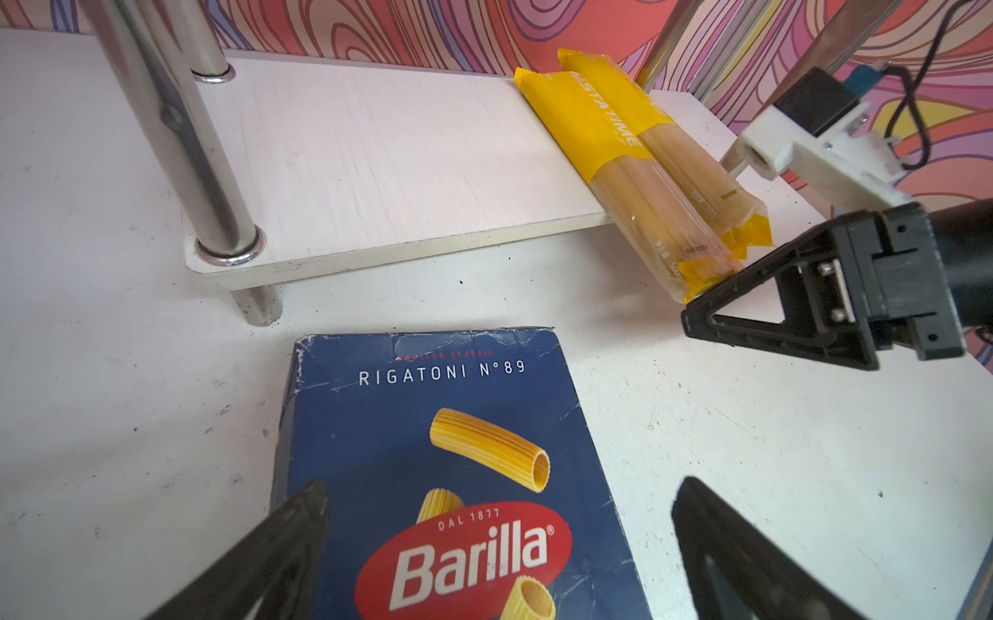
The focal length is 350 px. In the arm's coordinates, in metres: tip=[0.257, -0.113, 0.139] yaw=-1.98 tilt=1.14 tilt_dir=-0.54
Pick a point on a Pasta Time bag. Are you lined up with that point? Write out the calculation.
Pasta Time bag: pixel (688, 259)
Spot straight below the gripper: (453, 533)
Error right in the picture ≈ 0.155 m
Error up in the picture ≈ 0.159 m
Picture right, in the arm's axes = (cos(yaw), sin(yaw)) = (cos(-1.98), sin(-1.98)) = (-0.398, -0.917)
Picture up, in the arm's axes = (-sin(yaw), cos(yaw)) = (0.917, -0.398)
Move = error right × picture right + error up × picture up = 0.155 × (-0.398, -0.917) + 0.159 × (0.917, -0.398) = (0.084, -0.205) m
Goal = tip + move = (0.257, -0.113) + (0.084, -0.205) = (0.341, -0.318) m
Distance to move = √(0.084² + (-0.205)²) = 0.222 m
Lined up (within 0.02 m)? 0.222 ≥ 0.02, so no
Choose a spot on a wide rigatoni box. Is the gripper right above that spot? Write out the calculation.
Wide rigatoni box: pixel (436, 427)
Spot straight below the gripper: (453, 533)
Error right in the picture ≈ -0.011 m
Error up in the picture ≈ 0.040 m
Picture right, in the arm's axes = (cos(yaw), sin(yaw)) = (cos(-1.98), sin(-1.98)) = (-0.398, -0.917)
Picture up, in the arm's axes = (-sin(yaw), cos(yaw)) = (0.917, -0.398)
Move = error right × picture right + error up × picture up = -0.011 × (-0.398, -0.917) + 0.040 × (0.917, -0.398) = (0.041, -0.006) m
Goal = tip + move = (0.257, -0.113) + (0.041, -0.006) = (0.298, -0.119) m
Distance to move = √(0.041² + (-0.006)²) = 0.041 m
Lined up (within 0.02 m)? 0.041 ≥ 0.02, so no
